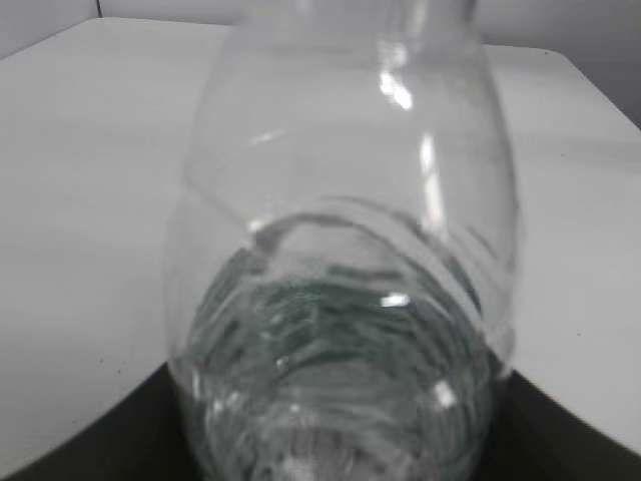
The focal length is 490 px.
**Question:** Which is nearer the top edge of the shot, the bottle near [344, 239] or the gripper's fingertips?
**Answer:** The bottle near [344, 239]

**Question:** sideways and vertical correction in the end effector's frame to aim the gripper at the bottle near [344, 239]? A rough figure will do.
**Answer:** Right: 0.01 m and down: 0.03 m

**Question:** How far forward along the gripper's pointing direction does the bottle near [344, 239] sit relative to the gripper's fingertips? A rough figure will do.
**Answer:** 0.16 m

